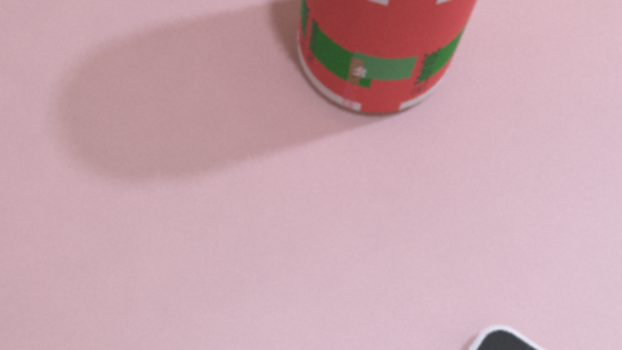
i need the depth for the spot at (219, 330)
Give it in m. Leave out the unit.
0.38
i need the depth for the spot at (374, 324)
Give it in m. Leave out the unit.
0.39
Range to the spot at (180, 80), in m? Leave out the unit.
0.42
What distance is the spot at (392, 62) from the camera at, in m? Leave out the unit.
0.37
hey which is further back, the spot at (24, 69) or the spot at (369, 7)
spot at (24, 69)
